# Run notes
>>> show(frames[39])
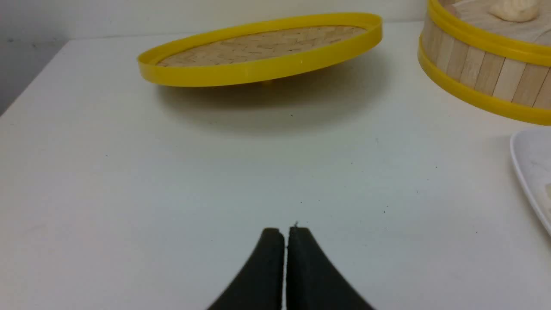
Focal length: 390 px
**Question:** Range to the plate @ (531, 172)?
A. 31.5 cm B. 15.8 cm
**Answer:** A

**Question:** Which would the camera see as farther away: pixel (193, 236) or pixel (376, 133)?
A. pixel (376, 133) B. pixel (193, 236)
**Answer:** A

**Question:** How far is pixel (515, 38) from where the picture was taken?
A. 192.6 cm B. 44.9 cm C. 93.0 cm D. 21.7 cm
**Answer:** B

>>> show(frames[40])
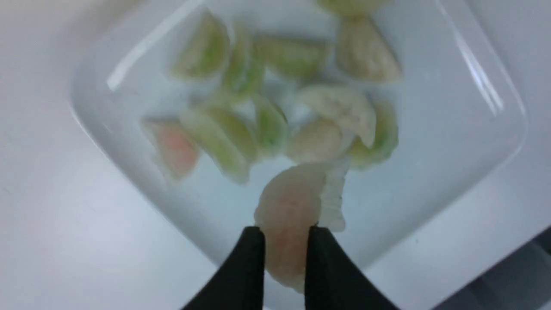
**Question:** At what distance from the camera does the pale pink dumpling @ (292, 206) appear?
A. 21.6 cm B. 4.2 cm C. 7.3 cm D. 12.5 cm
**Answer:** D

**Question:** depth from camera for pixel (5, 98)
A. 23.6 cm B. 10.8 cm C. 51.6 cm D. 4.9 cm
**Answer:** A

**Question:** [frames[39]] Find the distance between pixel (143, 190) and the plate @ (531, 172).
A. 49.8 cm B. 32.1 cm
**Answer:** B

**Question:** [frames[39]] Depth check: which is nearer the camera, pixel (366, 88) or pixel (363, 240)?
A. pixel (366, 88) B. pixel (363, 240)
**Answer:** B

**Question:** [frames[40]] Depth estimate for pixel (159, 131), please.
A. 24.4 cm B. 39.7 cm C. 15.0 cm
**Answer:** A

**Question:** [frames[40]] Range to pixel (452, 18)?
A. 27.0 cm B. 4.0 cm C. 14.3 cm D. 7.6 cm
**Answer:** A

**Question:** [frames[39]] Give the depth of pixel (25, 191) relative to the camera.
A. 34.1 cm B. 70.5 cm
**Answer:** A

